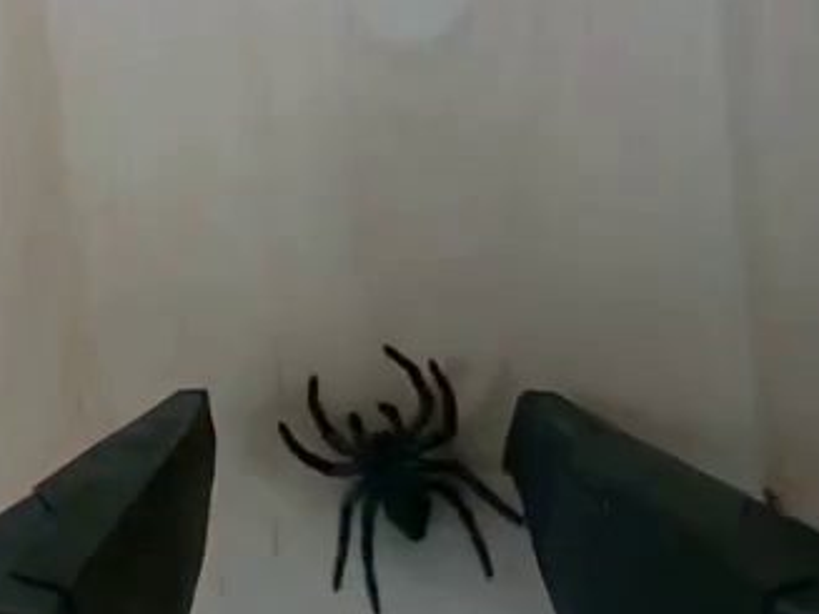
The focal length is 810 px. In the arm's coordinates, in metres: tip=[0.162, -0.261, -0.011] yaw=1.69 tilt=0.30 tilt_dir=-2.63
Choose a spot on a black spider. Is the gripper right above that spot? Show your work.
Black spider: at (391, 472)
Spot straight below the gripper: (378, 431)
Offset right in the picture ≈ 0.001 m
Offset up in the picture ≈ -0.005 m
Picture right, in the arm's axes = (cos(yaw), sin(yaw)) = (cos(1.69), sin(1.69)) = (-0.119, 0.993)
Picture up, in the arm's axes = (-sin(yaw), cos(yaw)) = (-0.993, -0.119)
Move = offset right × picture right + offset up × picture up = 0.001 × (-0.119, 0.993) + (-0.005) × (-0.993, -0.119) = (0.005, 0.002) m
Goal = tip + move = (0.162, -0.261) + (0.005, 0.002) = (0.167, -0.259) m
Length of the move = √(0.005² + 0.002²) = 0.005 m
Lined up (within 0.02 m)? 0.005 < 0.02, so yes
